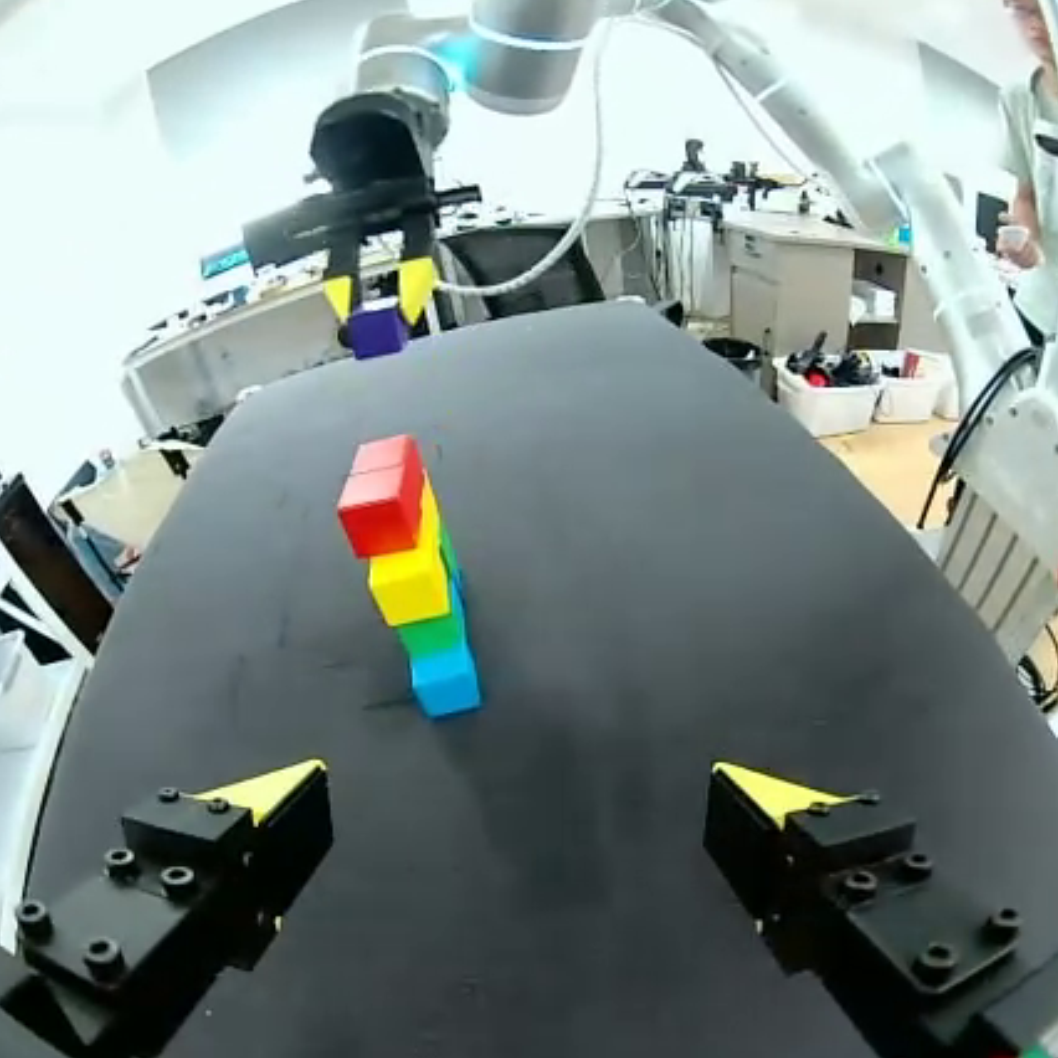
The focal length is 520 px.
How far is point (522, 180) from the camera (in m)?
2.200
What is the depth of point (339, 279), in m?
0.277
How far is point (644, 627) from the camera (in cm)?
30.0
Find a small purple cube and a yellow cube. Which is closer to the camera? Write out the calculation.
Small purple cube: pixel (378, 331), depth ≈ 27.5 cm
Yellow cube: pixel (406, 579), depth ≈ 23.1 cm
Comparison: 23.1 < 27.5
Closer to the camera: yellow cube
